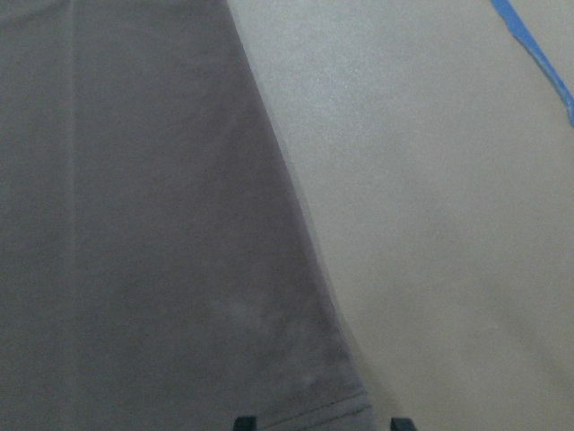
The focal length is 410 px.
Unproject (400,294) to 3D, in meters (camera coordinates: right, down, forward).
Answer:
(0.056, 0.040, 0.205)

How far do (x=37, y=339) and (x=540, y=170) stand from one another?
0.921 ft

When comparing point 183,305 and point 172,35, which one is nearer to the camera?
point 183,305

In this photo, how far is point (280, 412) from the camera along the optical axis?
19.3cm

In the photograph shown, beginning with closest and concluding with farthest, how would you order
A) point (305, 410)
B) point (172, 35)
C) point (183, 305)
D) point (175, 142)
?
point (305, 410) → point (183, 305) → point (175, 142) → point (172, 35)

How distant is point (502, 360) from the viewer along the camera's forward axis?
0.621 ft

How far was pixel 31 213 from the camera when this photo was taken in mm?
247

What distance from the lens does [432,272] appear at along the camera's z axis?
207 mm

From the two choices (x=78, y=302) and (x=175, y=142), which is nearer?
(x=78, y=302)

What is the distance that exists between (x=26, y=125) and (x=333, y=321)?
233 millimetres

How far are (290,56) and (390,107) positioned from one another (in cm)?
7.3

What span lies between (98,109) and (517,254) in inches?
10.20

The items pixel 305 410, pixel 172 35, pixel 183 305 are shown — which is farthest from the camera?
pixel 172 35

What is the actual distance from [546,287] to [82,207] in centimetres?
25.2

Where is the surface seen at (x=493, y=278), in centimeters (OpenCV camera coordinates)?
(10.0, 3.2, 20.2)

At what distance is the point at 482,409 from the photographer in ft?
0.602

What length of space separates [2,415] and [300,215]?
0.183 metres

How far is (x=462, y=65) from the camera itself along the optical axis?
24.5 centimetres

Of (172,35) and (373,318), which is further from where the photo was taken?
(172,35)

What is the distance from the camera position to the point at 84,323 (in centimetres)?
21.9

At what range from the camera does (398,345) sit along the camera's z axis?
0.646 feet

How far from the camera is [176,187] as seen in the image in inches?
9.48

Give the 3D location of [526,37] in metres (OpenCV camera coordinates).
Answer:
(0.142, -0.105, 0.247)
